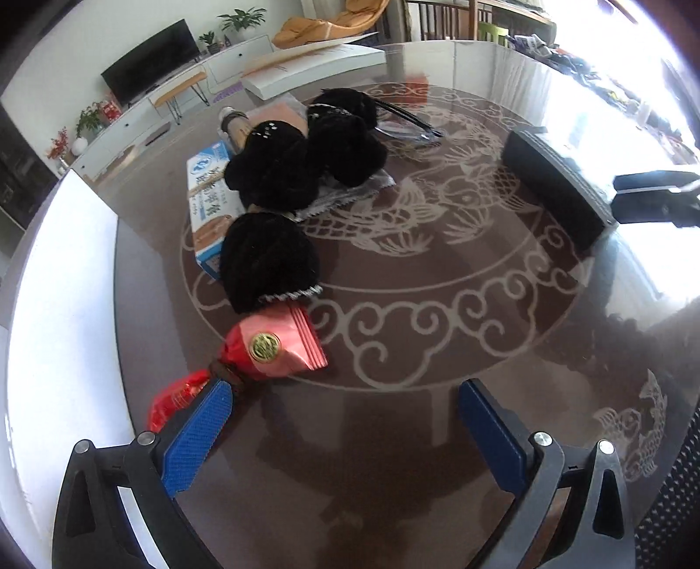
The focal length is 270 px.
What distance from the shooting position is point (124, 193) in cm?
26.7

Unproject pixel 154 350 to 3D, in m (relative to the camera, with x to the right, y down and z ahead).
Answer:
(-0.134, 0.033, 0.155)

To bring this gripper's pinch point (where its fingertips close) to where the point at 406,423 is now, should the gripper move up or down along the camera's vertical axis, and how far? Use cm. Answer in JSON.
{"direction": "down", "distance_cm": 2.2}

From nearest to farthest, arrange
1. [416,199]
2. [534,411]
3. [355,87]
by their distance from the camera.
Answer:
1. [534,411]
2. [416,199]
3. [355,87]

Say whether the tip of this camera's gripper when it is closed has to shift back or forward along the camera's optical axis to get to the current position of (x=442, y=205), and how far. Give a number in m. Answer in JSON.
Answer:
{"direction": "forward", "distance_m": 0.032}

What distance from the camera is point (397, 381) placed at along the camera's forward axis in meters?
0.126

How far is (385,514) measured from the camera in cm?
10.0

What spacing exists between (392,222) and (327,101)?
104 mm

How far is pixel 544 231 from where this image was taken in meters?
0.143

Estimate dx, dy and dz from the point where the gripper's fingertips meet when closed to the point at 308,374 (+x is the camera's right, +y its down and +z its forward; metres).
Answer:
(-0.017, 0.001, 0.003)

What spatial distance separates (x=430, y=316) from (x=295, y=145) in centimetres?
11.5

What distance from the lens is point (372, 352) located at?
133 mm

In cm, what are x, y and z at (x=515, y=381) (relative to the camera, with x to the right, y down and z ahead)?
(8.8, 4.0, 11.4)

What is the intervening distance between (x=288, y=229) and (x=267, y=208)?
1.9cm

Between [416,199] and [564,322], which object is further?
[416,199]

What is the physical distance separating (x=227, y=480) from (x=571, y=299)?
229mm

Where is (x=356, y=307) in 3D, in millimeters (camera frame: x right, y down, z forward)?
(7, 2, 144)

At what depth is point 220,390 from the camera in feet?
0.328

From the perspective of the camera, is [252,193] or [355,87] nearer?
[252,193]

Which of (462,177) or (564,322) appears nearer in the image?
(564,322)

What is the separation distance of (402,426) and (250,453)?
0.263 ft

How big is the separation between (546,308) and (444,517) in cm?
12.6

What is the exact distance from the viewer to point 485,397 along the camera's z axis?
89 mm

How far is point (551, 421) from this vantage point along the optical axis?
101 millimetres

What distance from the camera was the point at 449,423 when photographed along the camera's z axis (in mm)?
113

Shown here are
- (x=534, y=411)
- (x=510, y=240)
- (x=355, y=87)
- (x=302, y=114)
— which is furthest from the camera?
(x=355, y=87)

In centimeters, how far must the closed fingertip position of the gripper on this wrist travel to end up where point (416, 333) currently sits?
4.3
